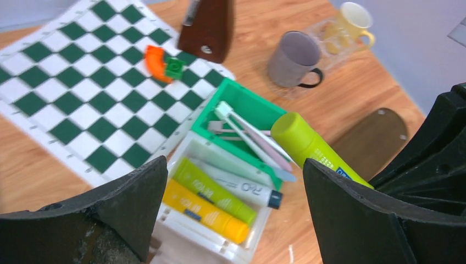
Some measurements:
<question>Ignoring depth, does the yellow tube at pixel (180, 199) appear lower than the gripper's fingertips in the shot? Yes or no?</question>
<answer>yes</answer>
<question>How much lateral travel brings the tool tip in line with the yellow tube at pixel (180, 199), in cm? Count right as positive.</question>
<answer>-8.5</answer>
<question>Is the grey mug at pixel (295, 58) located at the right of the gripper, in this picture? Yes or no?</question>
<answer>yes</answer>
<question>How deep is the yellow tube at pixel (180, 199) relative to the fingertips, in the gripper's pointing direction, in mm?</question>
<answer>69</answer>
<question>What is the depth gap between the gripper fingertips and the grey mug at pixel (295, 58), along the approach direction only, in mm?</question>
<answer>341</answer>
